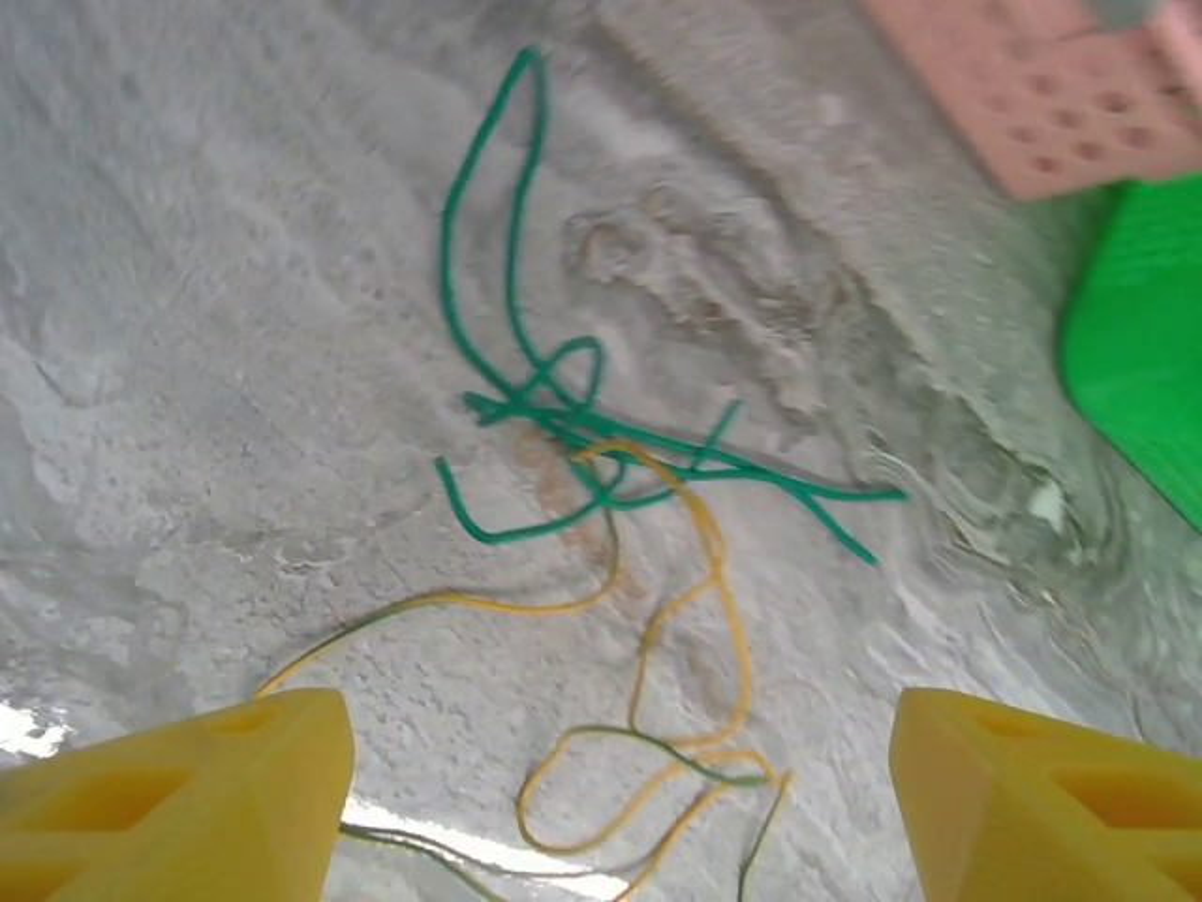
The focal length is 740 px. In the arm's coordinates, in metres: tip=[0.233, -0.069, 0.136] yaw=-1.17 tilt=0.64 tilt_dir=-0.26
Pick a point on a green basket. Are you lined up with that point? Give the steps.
Green basket: pixel (1133, 320)
Spot straight below the gripper: (442, 597)
Gap right in the picture: about 0.233 m
Gap up in the picture: about 0.087 m
Picture right, in the arm's axes = (cos(yaw), sin(yaw)) = (cos(-1.17), sin(-1.17)) = (0.390, -0.921)
Picture up, in the arm's axes = (-sin(yaw), cos(yaw)) = (0.921, 0.390)
Move = gap right * picture right + gap up * picture up = 0.233 * (0.390, -0.921) + 0.087 * (0.921, 0.390) = (0.171, -0.181) m
Goal = tip + move = (0.233, -0.069) + (0.171, -0.181) = (0.404, -0.250) m
Distance to move = sqrt(0.171^2 + (-0.181)^2) = 0.249 m
Lined up (within 0.02 m)? 0.249 >= 0.02, so no
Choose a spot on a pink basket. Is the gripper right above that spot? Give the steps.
Pink basket: pixel (1065, 104)
Spot straight below the gripper: (442, 597)
Gap right in the picture: about 0.181 m
Gap up in the picture: about 0.148 m
Picture right, in the arm's axes = (cos(yaw), sin(yaw)) = (cos(-1.17), sin(-1.17)) = (0.390, -0.921)
Picture up, in the arm's axes = (-sin(yaw), cos(yaw)) = (0.921, 0.390)
Move = gap right * picture right + gap up * picture up = 0.181 * (0.390, -0.921) + 0.148 * (0.921, 0.390) = (0.207, -0.109) m
Goal = tip + move = (0.233, -0.069) + (0.207, -0.109) = (0.440, -0.178) m
Distance to move = sqrt(0.207^2 + (-0.109)^2) = 0.234 m
Lined up (within 0.02 m)? 0.234 >= 0.02, so no
